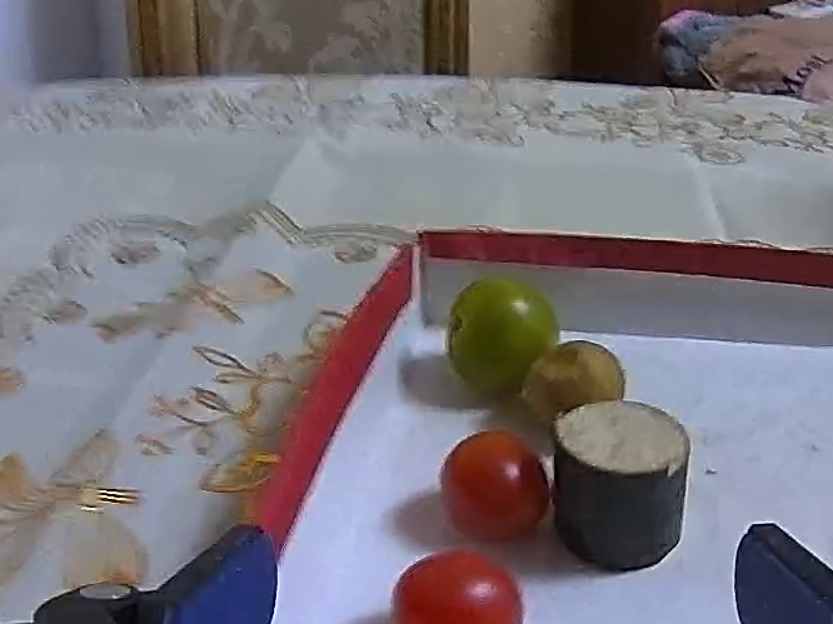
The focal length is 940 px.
the green tomato at [499, 327] measured width	3.0 cm.
the red-rimmed white tray camera distance	30.2 cm.
real distance the red-rimmed white tray at [812, 372] to the green tomato at [499, 327]	10.9 cm.
